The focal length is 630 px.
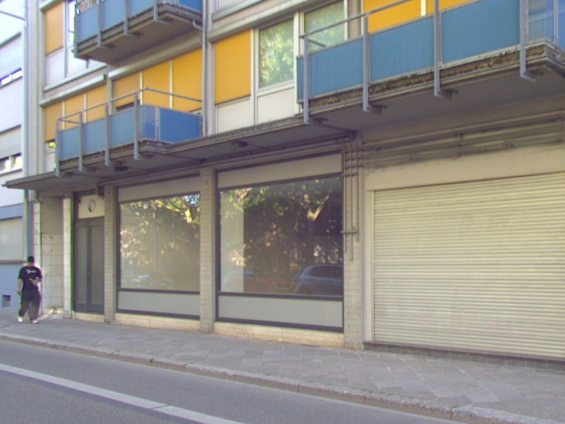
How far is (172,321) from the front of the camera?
14.2 meters

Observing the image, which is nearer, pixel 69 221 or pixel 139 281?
pixel 139 281

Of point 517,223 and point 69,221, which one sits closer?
point 517,223

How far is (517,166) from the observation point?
8.55 m

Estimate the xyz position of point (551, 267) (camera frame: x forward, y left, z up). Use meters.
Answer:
(8.12, -3.58, -0.71)

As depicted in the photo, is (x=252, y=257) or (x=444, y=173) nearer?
(x=444, y=173)

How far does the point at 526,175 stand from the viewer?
27.8 feet

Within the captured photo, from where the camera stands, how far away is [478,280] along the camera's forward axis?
8.87 m

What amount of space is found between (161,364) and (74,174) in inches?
269

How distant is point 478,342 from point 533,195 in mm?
2173

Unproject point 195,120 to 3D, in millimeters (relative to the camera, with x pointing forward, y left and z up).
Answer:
(13489, 1769, 1839)

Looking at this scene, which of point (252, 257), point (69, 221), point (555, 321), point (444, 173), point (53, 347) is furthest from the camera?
point (252, 257)

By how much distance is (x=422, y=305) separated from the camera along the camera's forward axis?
9.51m

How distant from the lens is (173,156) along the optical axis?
13025mm

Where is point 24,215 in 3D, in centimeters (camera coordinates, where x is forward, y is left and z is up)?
(1919, 749, -13)

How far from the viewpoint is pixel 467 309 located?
8.97 metres

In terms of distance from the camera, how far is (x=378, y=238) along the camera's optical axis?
33.6 ft

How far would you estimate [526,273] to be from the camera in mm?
8361

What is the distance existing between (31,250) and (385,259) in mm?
13043

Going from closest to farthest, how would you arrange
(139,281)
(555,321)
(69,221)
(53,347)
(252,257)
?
(555,321)
(53,347)
(139,281)
(69,221)
(252,257)

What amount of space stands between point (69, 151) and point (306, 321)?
7143 millimetres

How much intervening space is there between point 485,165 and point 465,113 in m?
0.82

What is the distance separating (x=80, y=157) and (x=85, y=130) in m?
0.61
